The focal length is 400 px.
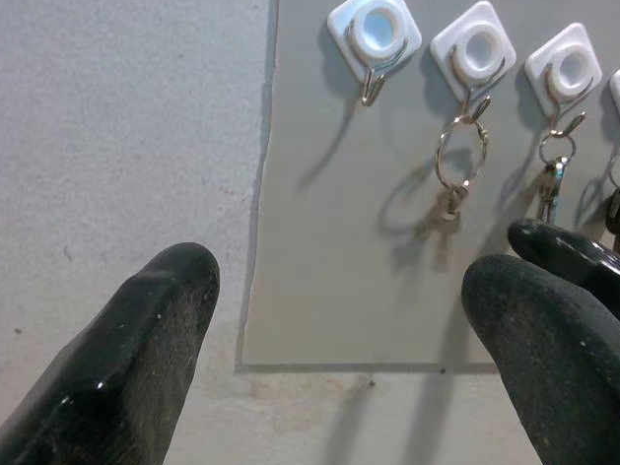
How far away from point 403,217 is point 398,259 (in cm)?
2.8

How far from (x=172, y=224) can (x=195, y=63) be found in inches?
3.45

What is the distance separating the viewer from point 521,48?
233 millimetres

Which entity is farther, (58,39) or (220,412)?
(220,412)

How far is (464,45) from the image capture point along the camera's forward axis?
0.716 ft

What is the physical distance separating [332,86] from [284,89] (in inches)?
1.06

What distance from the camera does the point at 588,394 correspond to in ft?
0.198

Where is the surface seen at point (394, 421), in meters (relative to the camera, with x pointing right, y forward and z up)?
(0.063, 0.292, -0.140)

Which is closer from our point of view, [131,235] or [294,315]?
[131,235]

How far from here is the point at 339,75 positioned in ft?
0.718

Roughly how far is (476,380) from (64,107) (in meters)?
0.320

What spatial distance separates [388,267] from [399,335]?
0.171ft

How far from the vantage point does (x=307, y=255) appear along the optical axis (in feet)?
0.798

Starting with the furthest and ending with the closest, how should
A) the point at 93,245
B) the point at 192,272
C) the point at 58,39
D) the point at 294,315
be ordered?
the point at 294,315, the point at 93,245, the point at 58,39, the point at 192,272

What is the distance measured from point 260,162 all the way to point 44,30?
121 millimetres

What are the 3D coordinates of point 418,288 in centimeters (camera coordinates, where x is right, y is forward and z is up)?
(7.2, 26.3, -3.7)

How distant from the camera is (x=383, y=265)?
254mm

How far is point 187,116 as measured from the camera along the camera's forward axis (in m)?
0.213

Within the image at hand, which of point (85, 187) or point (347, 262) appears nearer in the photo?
point (85, 187)

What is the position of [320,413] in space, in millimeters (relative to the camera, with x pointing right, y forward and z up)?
(8, 278, -127)

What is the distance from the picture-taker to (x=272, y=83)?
0.707 feet

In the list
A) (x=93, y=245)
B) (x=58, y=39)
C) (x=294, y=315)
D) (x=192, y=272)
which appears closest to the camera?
(x=192, y=272)

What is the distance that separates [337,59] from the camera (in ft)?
0.710
